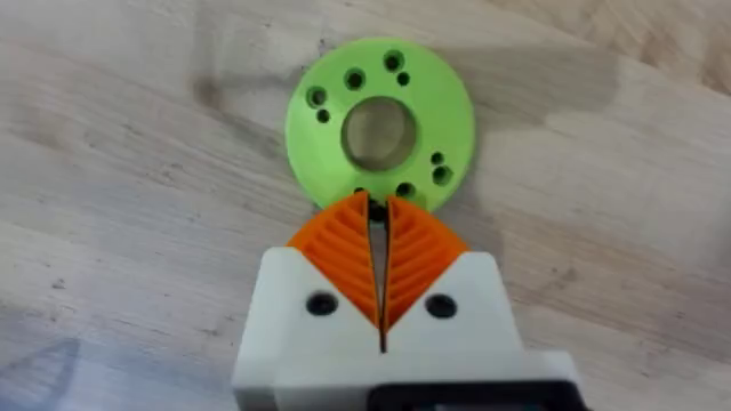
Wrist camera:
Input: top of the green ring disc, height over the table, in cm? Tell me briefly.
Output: It reaches 2.6 cm.
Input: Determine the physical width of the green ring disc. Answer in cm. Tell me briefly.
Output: 8.9 cm wide.
